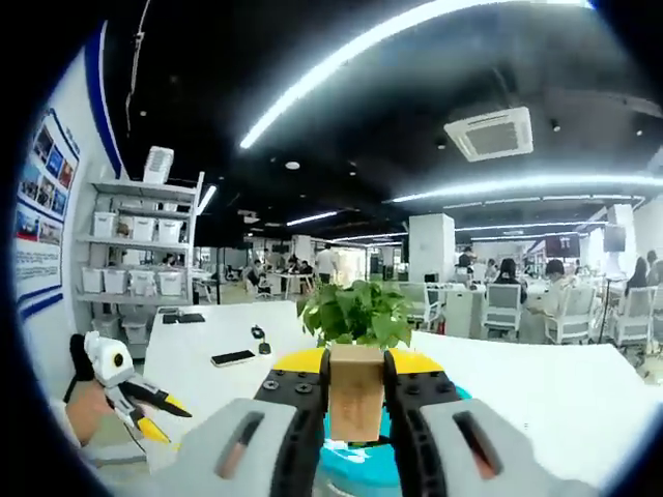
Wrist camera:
camera to point (186,196) distance pls Point (186,196) sits about 183 centimeters away.
Say the depth of point (165,257). 418 centimeters from the camera.
which of point (449,187) and point (436,79) does the camera see from farther away point (449,187)
Q: distance between point (471,265) and point (165,257)? My estimate is 802 centimeters.
Is it the case that point (387,166) lies farther from the camera than point (471,265)? No
Between point (186,196) and point (449,187), how far is it? I'd say 421 centimeters.
For this image, determine the depth of point (224,307). Approximately 144 centimeters.
